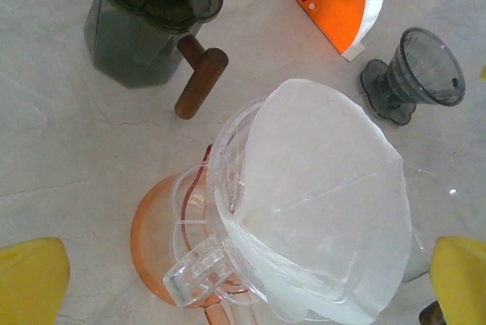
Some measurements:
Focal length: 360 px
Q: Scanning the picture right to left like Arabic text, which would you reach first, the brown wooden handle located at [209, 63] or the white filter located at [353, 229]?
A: The white filter.
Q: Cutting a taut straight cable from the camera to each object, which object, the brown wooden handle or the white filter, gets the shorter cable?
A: The white filter.
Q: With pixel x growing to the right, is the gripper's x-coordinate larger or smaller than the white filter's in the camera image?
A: Smaller.
